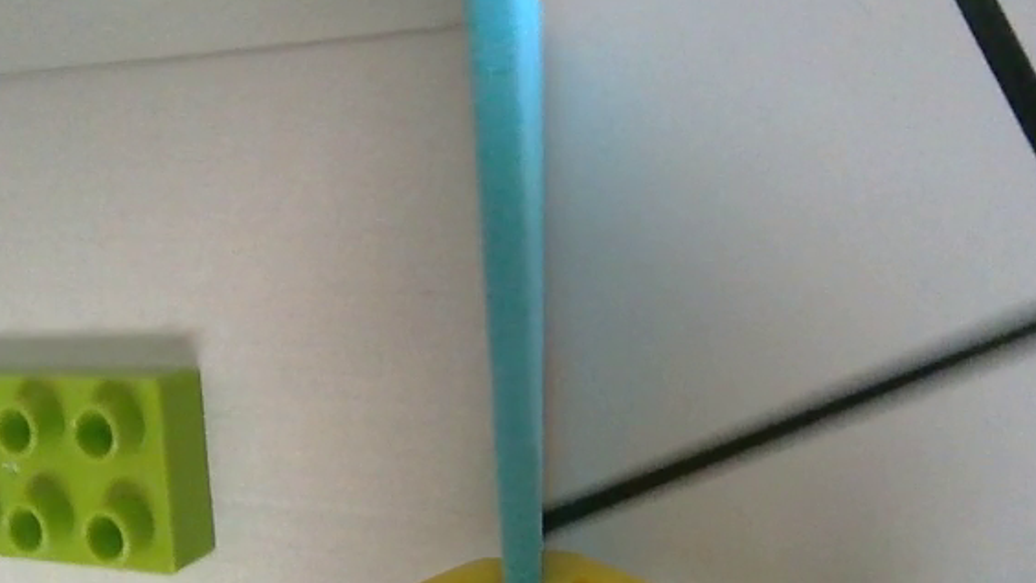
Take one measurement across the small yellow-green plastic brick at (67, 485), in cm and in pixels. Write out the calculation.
Physical size ≈ 3.1 cm
Edge pixels: (67, 376), (67, 561)
Size in the image = 561 − 376 = 185 px
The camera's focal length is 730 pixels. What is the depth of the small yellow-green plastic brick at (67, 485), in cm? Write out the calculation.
Distance = focal length × physical size / size in the image = 730 × 3.1 / 185 = 12.2 cm
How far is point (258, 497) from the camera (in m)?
0.122
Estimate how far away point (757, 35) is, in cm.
9.4
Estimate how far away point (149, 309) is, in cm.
12.6
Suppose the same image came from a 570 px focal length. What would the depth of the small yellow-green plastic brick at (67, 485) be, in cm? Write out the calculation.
Distance = focal length × physical size / size in the image = 570 × 3.1 / 185 = 9.6 cm
